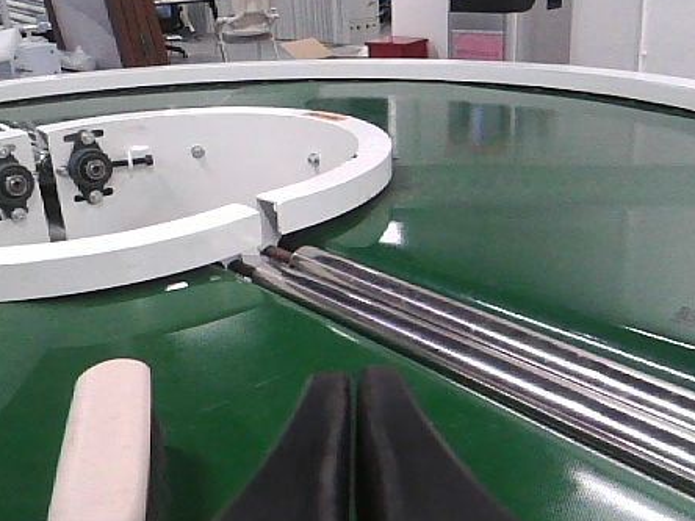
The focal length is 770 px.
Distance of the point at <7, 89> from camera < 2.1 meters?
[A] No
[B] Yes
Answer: [B] Yes
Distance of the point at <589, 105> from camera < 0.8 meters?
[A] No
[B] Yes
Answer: [A] No
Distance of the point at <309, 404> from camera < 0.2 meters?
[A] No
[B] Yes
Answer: [B] Yes
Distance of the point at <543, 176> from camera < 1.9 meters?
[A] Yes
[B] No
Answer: [A] Yes
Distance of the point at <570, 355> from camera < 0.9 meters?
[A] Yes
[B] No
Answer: [A] Yes
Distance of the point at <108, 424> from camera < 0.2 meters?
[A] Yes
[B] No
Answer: [B] No
